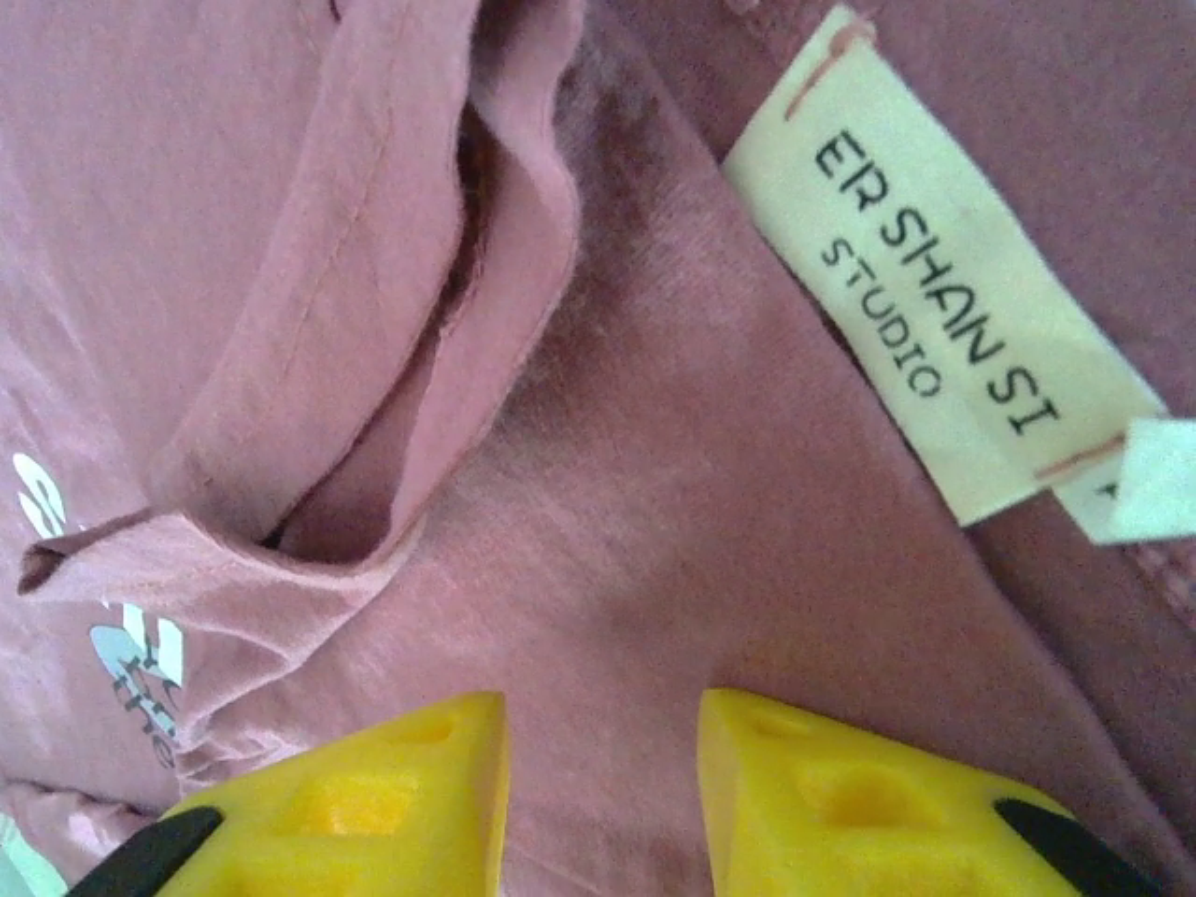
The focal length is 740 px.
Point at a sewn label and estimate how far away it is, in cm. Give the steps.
Location: (937, 367)
Opposite edges: (774, 92), (1071, 476)
Size in the image = sqrt((1071 - 774)**2 + (476 - 92)**2) = 485 px
Physical size ~ 3.9 cm
Distance from the camera = focal length * physical size / size in the image = 740 * 3.9 / 485 = 6.0 cm
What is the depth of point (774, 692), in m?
0.082
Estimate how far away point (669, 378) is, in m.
0.074
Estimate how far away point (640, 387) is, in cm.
7.6
